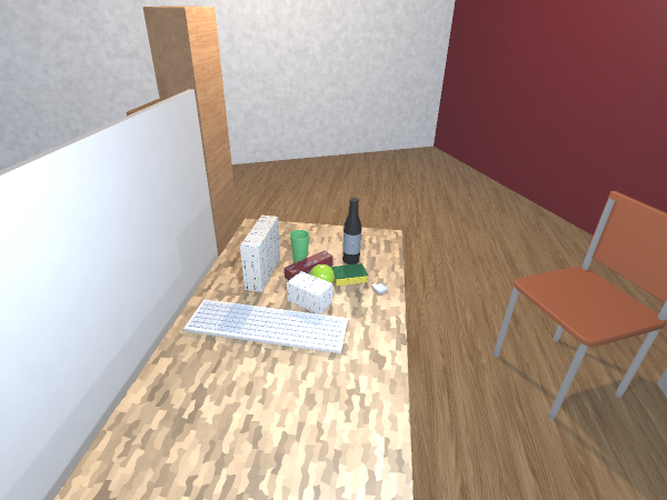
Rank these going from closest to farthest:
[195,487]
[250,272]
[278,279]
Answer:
1. [195,487]
2. [250,272]
3. [278,279]

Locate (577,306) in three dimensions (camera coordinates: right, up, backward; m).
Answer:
(1.017, -0.235, -1.747)

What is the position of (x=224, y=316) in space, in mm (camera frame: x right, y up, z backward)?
(-309, -187, -1159)

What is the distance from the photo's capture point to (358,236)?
138.1cm

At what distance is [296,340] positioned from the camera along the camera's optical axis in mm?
1085

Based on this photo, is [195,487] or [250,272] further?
[250,272]

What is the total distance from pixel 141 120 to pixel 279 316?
682mm

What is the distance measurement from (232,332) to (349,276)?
16.05 inches

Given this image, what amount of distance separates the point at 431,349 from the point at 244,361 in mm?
1355

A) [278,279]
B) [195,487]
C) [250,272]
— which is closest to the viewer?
[195,487]

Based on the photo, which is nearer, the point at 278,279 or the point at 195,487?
the point at 195,487

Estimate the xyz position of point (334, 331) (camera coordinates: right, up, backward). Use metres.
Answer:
(0.001, -0.221, -1.114)

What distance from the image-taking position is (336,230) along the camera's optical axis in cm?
164.0

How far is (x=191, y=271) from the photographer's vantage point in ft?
5.192

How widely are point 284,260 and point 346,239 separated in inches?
9.20

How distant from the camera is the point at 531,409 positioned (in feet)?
6.064

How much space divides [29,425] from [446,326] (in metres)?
1.926

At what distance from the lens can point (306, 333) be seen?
1.104 m

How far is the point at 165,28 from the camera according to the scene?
6.970 feet

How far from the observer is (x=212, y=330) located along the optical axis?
3.641ft

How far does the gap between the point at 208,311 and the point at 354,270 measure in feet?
1.536

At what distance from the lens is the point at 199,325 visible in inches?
44.21
